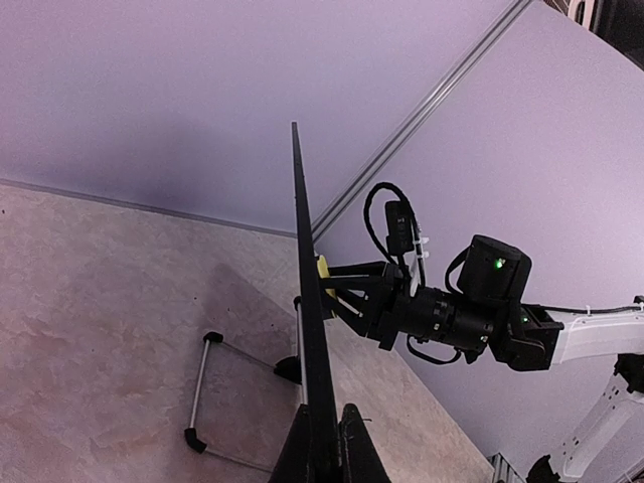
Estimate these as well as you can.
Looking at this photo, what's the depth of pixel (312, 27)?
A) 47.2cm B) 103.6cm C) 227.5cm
A) 47.2cm
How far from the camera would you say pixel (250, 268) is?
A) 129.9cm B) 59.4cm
B) 59.4cm
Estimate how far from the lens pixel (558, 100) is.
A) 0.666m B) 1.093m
A) 0.666m
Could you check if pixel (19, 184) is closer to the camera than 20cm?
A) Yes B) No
B) No
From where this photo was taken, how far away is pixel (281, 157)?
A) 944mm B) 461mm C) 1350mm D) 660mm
D) 660mm
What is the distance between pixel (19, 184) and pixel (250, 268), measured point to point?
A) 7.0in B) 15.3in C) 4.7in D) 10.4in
B) 15.3in
